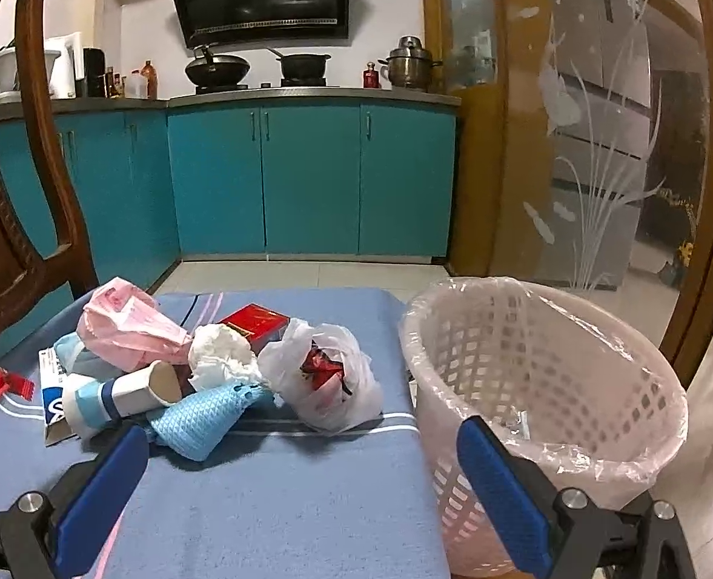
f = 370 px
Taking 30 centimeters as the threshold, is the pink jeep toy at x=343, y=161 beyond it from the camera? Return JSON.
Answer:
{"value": null}
